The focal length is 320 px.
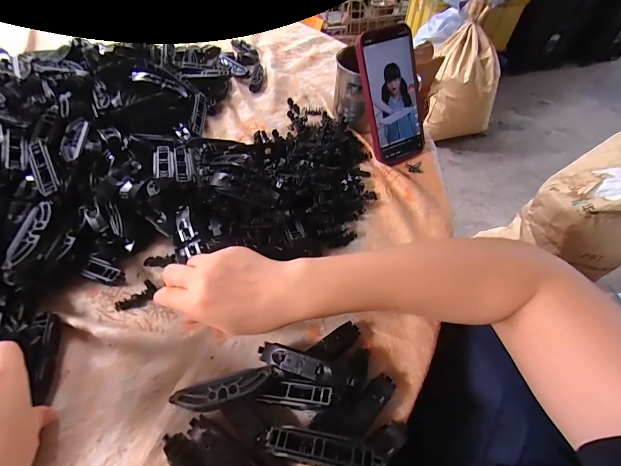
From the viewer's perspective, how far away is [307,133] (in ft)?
1.45

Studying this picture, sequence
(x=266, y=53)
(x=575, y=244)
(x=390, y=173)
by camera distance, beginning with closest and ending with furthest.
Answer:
1. (x=390, y=173)
2. (x=266, y=53)
3. (x=575, y=244)

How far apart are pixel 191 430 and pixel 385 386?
15.7 cm

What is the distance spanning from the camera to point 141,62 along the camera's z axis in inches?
18.80

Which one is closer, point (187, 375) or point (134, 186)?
point (187, 375)

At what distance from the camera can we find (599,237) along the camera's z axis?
786 millimetres

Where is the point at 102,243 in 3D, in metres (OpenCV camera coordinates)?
(-0.213, 0.011, 0.327)

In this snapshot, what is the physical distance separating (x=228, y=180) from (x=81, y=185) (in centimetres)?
15.5

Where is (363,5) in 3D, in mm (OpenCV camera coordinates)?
(288, -1245, 1744)

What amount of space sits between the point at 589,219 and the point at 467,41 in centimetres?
75.1

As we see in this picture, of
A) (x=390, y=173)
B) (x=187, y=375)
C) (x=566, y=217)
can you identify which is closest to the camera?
(x=187, y=375)

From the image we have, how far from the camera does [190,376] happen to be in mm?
272

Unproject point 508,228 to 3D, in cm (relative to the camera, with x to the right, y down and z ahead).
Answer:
(65.9, -1.5, 105.9)

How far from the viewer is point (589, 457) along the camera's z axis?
214 mm

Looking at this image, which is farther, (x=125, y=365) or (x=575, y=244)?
(x=575, y=244)

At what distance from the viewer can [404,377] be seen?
278 millimetres

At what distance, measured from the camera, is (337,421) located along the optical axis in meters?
0.24

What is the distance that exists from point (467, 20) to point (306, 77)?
0.93 metres

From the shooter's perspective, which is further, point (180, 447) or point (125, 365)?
point (125, 365)

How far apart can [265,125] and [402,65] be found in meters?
0.20

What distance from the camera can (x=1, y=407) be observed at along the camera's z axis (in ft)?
0.60

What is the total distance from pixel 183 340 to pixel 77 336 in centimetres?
9.9

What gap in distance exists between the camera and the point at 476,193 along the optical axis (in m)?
1.25
